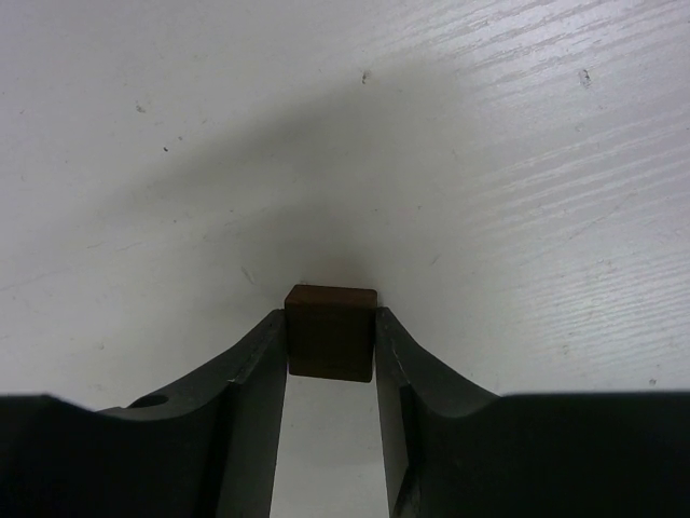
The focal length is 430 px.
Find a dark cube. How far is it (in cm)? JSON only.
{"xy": [331, 348], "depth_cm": 14.4}
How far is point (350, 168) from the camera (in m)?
0.14
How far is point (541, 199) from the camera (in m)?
0.13
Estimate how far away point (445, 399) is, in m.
0.07
